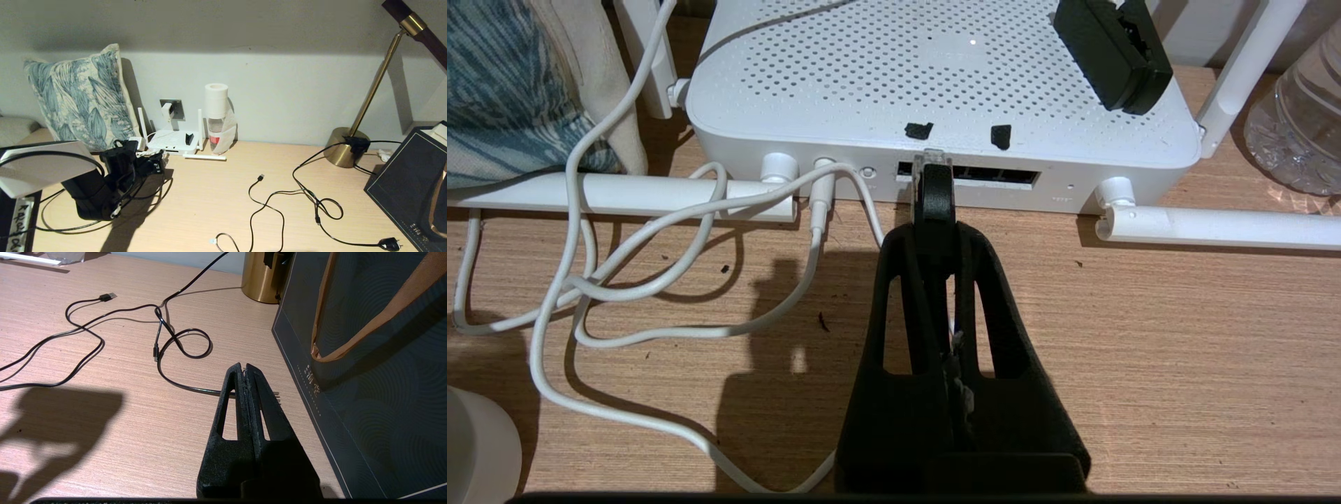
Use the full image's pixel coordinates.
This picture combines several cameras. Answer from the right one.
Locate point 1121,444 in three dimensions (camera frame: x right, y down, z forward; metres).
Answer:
(0.076, 0.062, 0.152)

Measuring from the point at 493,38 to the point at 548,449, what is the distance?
4.71 inches

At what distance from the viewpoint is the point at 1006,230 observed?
0.191m

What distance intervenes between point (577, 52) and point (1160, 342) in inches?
8.83

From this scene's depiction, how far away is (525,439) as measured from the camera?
137 millimetres

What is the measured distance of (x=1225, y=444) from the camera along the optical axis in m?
0.155

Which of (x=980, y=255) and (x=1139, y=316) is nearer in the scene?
(x=980, y=255)

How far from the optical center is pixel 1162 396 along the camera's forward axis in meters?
0.161

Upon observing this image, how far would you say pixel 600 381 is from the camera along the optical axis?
0.482ft

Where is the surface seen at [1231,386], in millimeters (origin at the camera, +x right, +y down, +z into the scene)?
(122, 46, 165)

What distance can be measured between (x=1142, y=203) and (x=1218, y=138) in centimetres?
4.8

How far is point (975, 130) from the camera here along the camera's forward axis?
0.168 m

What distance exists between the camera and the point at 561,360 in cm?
14.9

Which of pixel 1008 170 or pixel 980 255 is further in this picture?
pixel 1008 170

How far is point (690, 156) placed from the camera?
0.197m

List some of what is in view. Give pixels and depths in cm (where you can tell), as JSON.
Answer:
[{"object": "router", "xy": [936, 78], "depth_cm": 17.8}, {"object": "ethernet cable", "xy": [932, 190]}]

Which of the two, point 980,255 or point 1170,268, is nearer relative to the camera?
point 980,255

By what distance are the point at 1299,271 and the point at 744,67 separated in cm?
24.3
